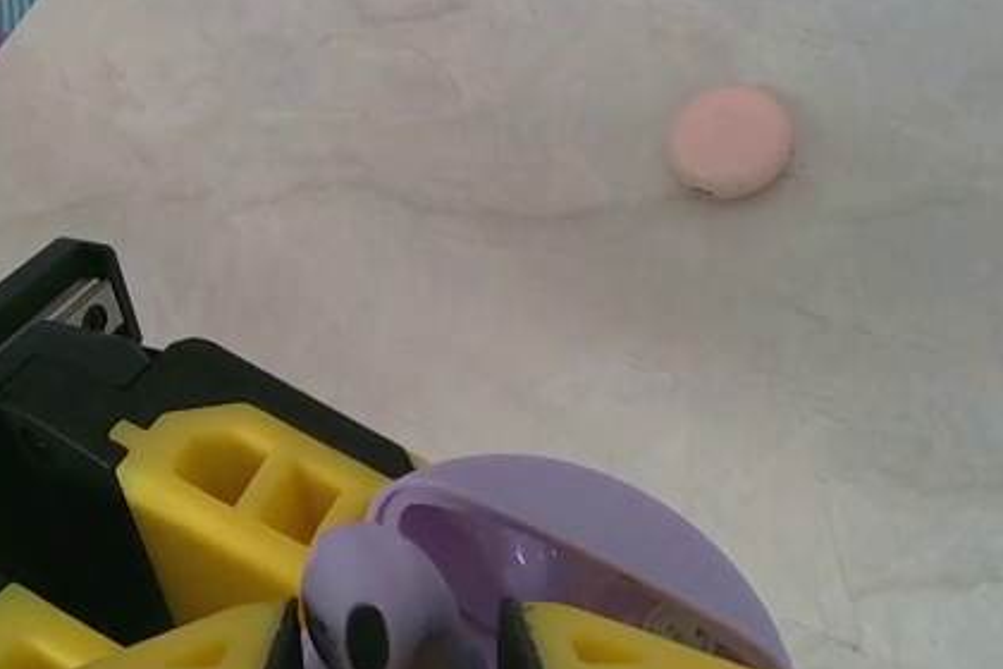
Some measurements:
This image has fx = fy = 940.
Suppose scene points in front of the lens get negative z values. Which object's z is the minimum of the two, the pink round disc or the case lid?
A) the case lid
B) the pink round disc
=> B
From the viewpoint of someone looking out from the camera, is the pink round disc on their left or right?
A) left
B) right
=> B
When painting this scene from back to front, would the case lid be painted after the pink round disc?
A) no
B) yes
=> B
